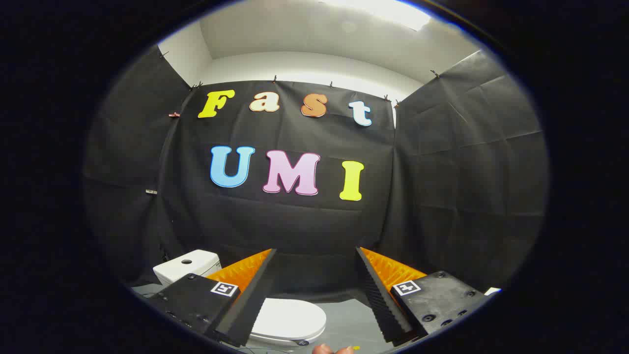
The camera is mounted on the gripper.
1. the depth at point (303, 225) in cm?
99.3
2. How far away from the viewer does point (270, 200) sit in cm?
97.6
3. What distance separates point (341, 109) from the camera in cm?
114.2
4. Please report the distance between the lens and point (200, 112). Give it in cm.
93.3
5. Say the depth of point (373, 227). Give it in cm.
105.8
